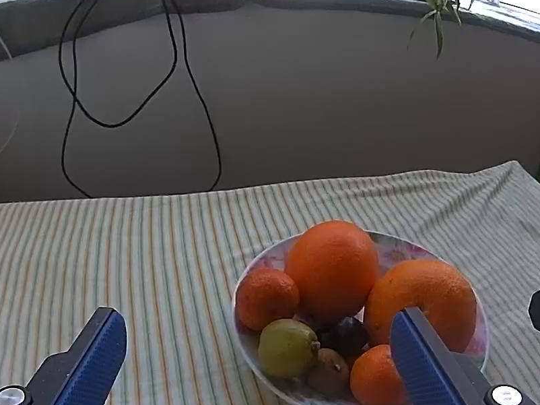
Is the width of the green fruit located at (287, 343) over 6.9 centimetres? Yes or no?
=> no
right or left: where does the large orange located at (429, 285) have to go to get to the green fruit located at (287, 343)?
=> left
